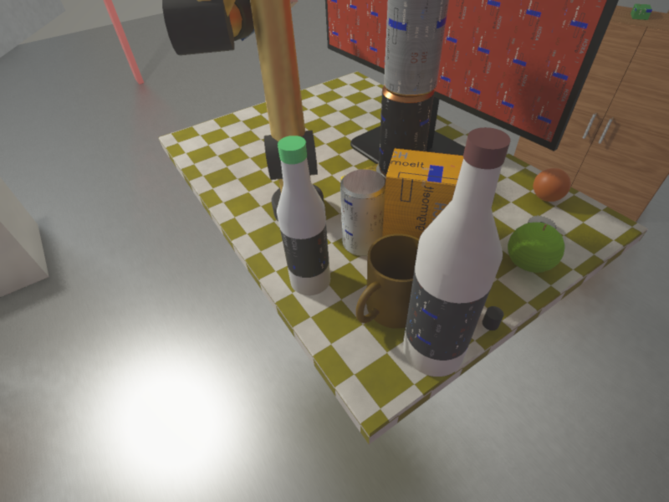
- Please tell me the depth of the can at column 362, row 209 as seen from the camera. Use millimetres.
- About 551 mm.
- Which is nearer in depth, the ball at column 552, row 184 or the cap at column 492, row 318?
- The cap.
- Estimate the camera's range to the mug at column 389, row 292. Use millimetres.
- About 479 mm.
- How far into the scene is point column 254, row 382, counting from the camera in millimetres?
- About 1276 mm.
- Pick the nearer of point column 10, row 430 and point column 382, row 278.
- Point column 382, row 278.
- depth of point column 539, row 271
Use millimetres.
- About 562 mm.
- Point column 581, row 38 or point column 376, row 62: which one is farther away from the camera?
- Point column 376, row 62.
- Tell me the distance from the viewpoint to point column 426, row 57. Use millimetres.
- About 451 mm.
